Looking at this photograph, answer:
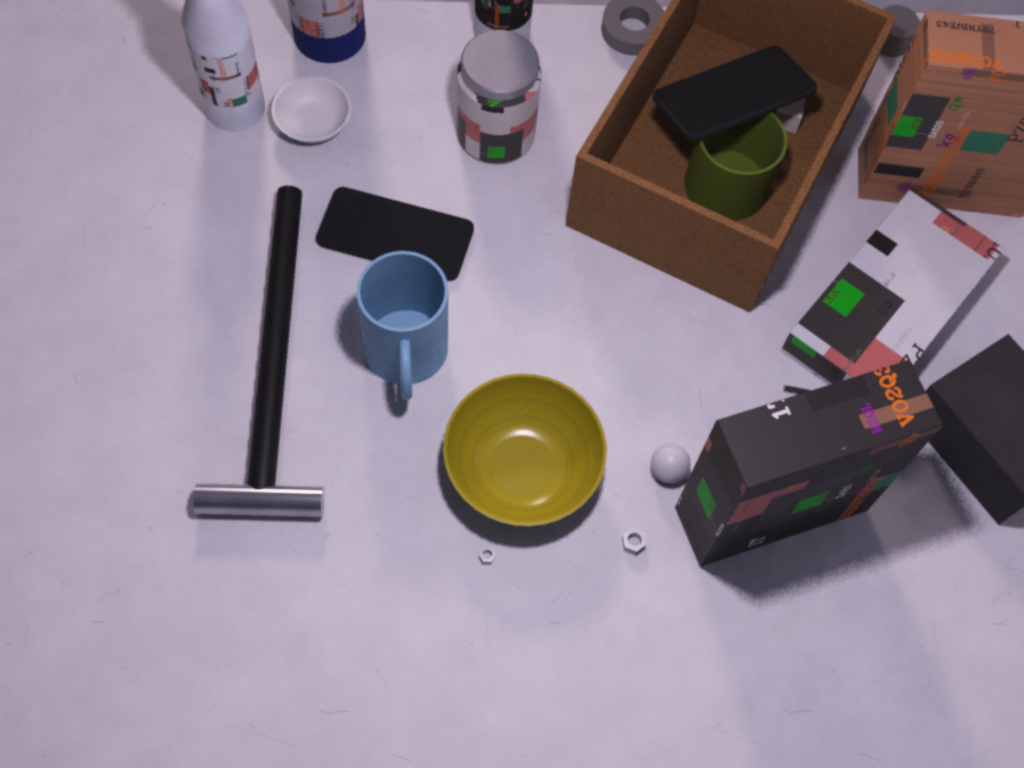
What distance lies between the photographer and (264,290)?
124.8 cm

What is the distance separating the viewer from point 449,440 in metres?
1.148

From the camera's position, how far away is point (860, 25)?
4.241 ft

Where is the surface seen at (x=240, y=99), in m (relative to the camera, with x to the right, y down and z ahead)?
(-0.266, -0.278, 1.280)

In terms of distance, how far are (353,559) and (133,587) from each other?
0.189 m

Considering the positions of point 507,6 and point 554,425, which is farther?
point 507,6

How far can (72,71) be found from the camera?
4.409ft

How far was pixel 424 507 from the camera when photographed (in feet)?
3.820

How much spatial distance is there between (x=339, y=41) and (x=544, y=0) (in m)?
0.979

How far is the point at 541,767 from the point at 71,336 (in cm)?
58.2

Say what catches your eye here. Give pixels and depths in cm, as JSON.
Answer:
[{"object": "bowl", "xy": [525, 449], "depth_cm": 118.8}, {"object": "hammer", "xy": [270, 392], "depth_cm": 117.6}]

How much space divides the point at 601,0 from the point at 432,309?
47.29 inches

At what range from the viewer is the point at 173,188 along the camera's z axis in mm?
1291

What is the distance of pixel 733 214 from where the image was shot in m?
1.289

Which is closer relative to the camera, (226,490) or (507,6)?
(226,490)

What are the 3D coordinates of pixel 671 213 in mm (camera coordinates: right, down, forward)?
(145, -155, 1187)

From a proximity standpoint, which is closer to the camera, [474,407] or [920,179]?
[474,407]

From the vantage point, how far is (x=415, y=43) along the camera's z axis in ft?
4.524
